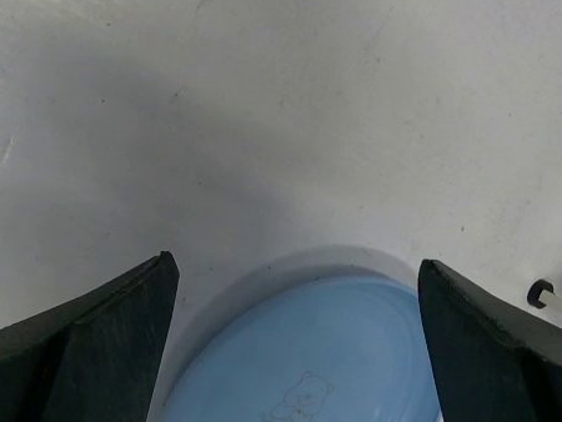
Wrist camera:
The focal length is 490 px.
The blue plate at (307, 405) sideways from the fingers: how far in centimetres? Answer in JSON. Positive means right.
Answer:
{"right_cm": 0.1}
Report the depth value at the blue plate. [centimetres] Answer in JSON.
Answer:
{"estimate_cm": 30.6}
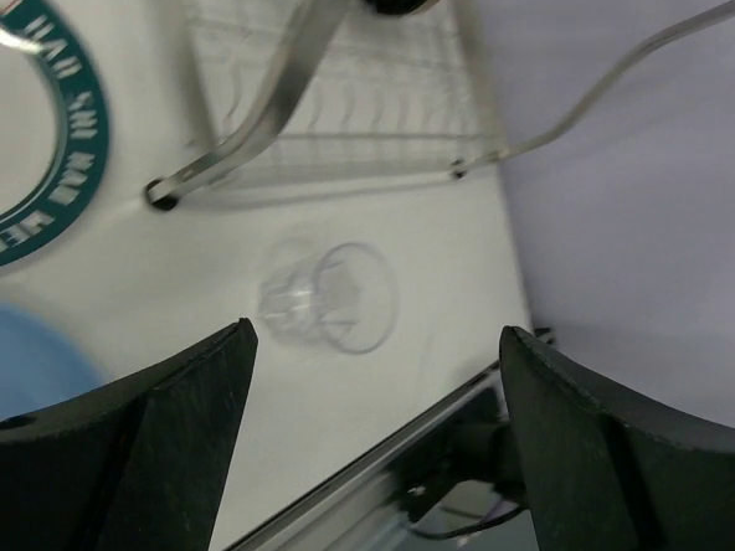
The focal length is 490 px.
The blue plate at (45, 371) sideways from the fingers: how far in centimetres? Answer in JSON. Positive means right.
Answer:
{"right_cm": -20.0}
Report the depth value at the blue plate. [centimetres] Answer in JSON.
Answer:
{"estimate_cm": 28.1}
